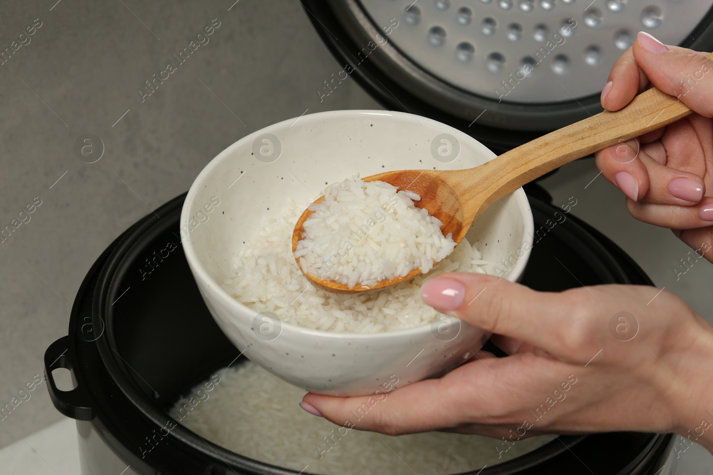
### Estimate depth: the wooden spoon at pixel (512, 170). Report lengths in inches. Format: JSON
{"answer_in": 14.0}

